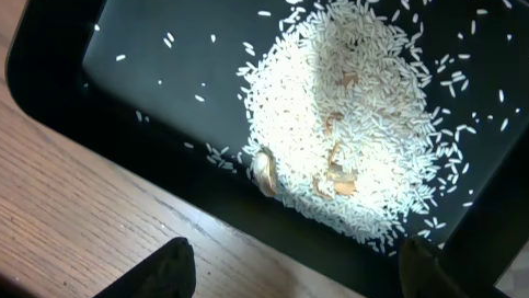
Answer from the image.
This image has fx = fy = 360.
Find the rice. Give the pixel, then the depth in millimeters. (341, 129), 203mm
